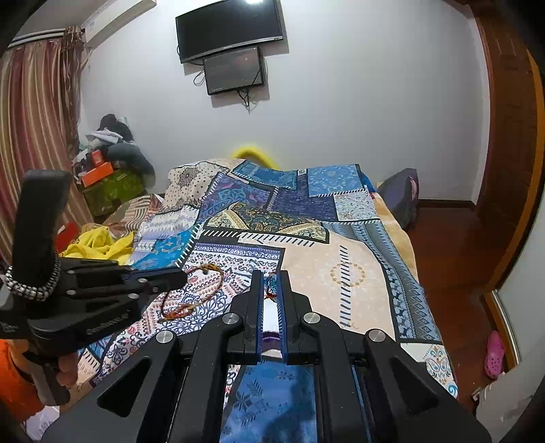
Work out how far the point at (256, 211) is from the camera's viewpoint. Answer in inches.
Roughly 17 in
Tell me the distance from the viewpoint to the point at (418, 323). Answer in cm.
Roughly 20 cm
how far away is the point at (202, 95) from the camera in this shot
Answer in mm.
Roughly 1256 mm
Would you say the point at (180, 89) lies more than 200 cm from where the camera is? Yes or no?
No
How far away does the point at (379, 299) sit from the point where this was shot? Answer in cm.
Roughly 24 cm
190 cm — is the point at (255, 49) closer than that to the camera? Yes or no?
Yes
